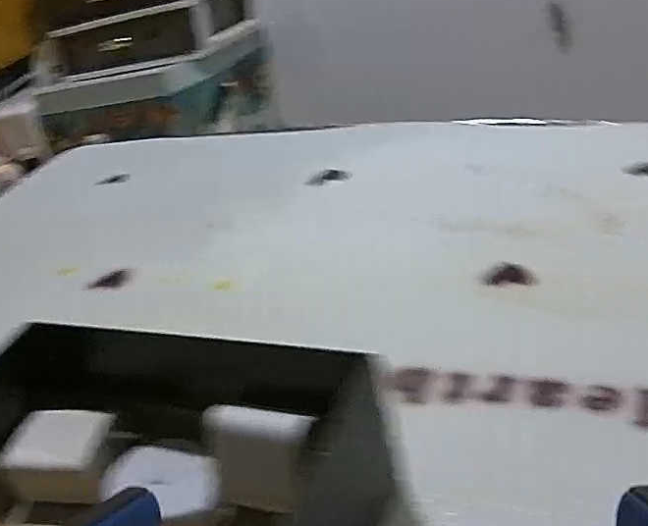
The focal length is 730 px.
front-most of the spot at pixel (642,352), the spot at pixel (180,289): The spot at pixel (642,352)
depth to the spot at pixel (432,203): 52 centimetres
the spot at pixel (474,3) z-depth: 114 centimetres
the spot at pixel (280,472) camera range: 28 centimetres
sensor-to-spot at pixel (197,67) distance: 116 centimetres
